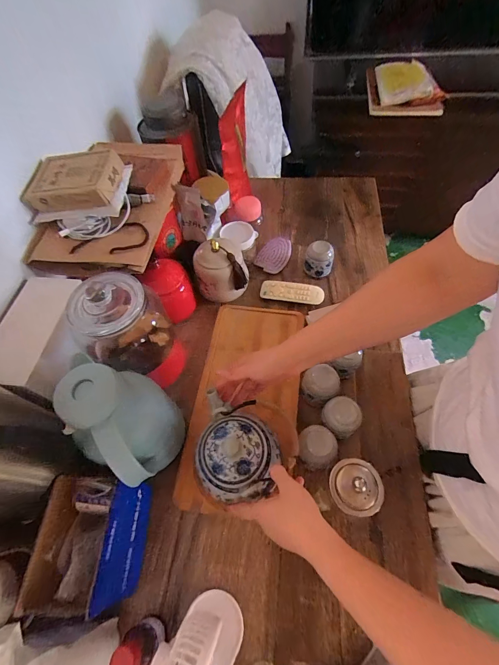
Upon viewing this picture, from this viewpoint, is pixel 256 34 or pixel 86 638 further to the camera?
pixel 256 34

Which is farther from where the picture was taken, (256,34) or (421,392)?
(256,34)

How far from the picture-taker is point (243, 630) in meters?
0.430

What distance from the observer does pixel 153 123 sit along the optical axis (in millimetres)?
743

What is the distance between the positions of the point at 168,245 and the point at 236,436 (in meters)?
0.470

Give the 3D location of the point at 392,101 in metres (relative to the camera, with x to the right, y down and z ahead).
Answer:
(0.558, -0.907, 1.200)

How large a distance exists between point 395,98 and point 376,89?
86mm

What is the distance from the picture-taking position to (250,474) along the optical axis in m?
0.432

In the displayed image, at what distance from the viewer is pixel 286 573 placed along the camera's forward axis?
46.2cm

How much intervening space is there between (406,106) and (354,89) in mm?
326

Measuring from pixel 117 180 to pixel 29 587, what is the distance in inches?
23.39

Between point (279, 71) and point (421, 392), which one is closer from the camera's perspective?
point (421, 392)

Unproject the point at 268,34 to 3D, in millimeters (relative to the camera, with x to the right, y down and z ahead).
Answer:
(87, -1372, 1411)

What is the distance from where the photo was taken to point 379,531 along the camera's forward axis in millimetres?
485

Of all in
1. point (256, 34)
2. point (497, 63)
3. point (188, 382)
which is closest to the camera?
point (188, 382)

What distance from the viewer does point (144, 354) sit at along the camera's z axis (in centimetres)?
54.9

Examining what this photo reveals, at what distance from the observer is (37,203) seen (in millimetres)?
533

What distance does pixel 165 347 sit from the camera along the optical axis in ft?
1.849

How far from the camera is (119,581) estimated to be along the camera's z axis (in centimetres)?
42.2

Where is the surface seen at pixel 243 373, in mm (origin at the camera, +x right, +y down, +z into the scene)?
(-9, 63, 468)

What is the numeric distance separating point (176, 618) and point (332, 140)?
5.786ft

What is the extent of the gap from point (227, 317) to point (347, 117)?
1.310 meters

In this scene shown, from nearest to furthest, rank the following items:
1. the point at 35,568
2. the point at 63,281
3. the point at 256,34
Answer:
1. the point at 35,568
2. the point at 63,281
3. the point at 256,34
